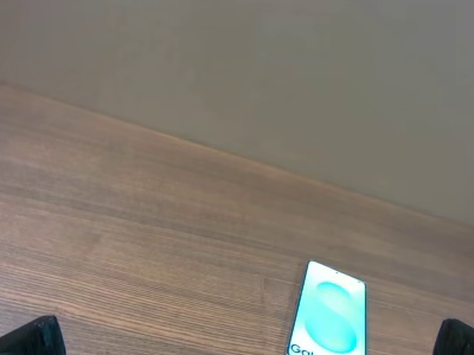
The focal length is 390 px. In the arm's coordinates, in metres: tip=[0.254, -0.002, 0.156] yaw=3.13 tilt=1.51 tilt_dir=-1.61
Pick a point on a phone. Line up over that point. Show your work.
Phone: at (327, 343)
Where the gripper would land: below the picture
Gap right in the picture ≈ 0.125 m
Gap up in the picture ≈ 0.163 m
Picture right, in the arm's axes = (cos(yaw), sin(yaw)) = (cos(3.13), sin(3.13)) = (-1.000, 0.012)
Picture up, in the arm's axes = (-sin(yaw), cos(yaw)) = (-0.012, -1.000)
Move = gap right × picture right + gap up × picture up = 0.125 × (-1.000, 0.012) + 0.163 × (-0.012, -1.000) = (-0.127, -0.162) m
Target = tip + move = (0.254, -0.002) + (-0.127, -0.162) = (0.127, -0.164) m
Length of the move = √((-0.127)² + (-0.162)²) = 0.206 m
Lined up before moving (within 0.02 m)? 0.206 ≥ 0.02, so no
